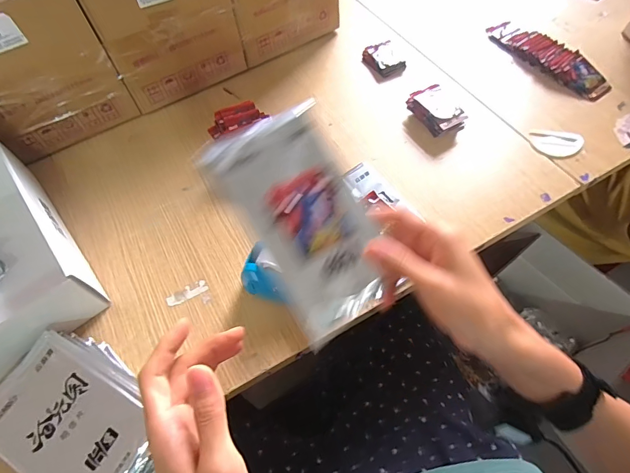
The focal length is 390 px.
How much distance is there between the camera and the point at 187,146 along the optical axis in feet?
2.00

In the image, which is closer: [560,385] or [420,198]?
[560,385]

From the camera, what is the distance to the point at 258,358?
438 millimetres

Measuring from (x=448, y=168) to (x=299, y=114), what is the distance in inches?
12.19

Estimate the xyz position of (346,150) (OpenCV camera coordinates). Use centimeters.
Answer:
(4.8, -13.2, 59.2)

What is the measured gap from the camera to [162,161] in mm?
603

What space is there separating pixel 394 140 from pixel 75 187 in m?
0.49

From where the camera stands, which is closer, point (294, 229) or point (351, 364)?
point (294, 229)

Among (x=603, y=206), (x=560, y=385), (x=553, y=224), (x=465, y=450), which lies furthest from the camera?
(x=553, y=224)

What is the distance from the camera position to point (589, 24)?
72.6 cm

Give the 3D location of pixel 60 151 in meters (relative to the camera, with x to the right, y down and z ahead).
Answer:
(-0.410, -0.136, 0.620)

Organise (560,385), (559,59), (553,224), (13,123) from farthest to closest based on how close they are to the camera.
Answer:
(553,224), (559,59), (13,123), (560,385)

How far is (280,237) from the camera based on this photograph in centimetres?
31.0

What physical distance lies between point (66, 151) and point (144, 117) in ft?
0.44

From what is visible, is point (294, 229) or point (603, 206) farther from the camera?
point (603, 206)

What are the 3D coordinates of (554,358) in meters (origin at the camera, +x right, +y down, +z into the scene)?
(0.180, 0.092, 0.290)

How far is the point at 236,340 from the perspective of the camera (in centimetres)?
29.6

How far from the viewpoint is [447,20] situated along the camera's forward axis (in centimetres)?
75.6

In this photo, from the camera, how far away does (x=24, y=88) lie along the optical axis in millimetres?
531

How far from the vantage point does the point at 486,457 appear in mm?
491

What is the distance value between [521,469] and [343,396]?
0.804ft

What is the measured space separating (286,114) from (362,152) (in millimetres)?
274

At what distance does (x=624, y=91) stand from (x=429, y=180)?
373 millimetres
